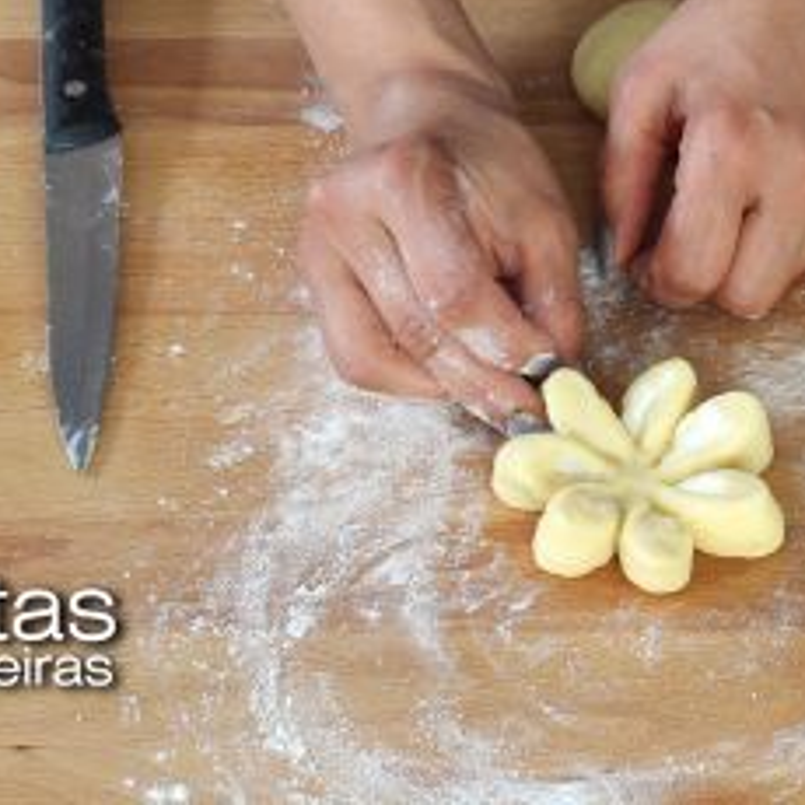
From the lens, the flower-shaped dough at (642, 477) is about 5 feet away.
